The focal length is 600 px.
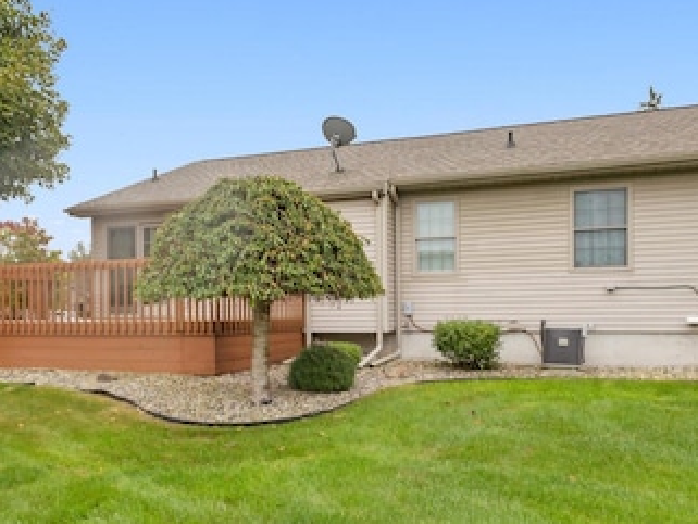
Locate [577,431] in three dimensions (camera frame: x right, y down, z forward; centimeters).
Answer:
(197, 148, 512)

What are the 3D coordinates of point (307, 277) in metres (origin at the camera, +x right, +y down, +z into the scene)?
(-0.47, 0.19, 6.61)

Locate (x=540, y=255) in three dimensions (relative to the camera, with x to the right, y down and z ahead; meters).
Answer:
(3.22, -0.06, 10.27)

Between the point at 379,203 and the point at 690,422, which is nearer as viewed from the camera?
the point at 690,422

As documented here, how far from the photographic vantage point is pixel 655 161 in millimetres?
9515

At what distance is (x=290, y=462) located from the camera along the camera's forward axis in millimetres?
4510

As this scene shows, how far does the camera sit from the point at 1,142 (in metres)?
10.9

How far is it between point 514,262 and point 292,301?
4.01 m

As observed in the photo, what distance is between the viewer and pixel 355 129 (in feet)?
45.0

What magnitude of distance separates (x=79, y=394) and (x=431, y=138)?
941cm

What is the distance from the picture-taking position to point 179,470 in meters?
4.36

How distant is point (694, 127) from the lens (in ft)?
35.3

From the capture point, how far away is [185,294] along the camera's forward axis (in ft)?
21.6

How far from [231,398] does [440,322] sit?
13.5ft

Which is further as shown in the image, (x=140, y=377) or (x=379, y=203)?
(x=379, y=203)

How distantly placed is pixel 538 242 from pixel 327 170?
14.8ft

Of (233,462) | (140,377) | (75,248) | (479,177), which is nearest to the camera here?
(233,462)

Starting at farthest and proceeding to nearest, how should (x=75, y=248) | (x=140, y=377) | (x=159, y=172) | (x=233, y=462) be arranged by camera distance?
(x=75, y=248)
(x=159, y=172)
(x=140, y=377)
(x=233, y=462)

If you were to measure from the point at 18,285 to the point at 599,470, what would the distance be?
886cm

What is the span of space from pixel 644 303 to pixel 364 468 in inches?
280

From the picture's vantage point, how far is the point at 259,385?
22.9ft

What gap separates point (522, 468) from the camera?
168 inches
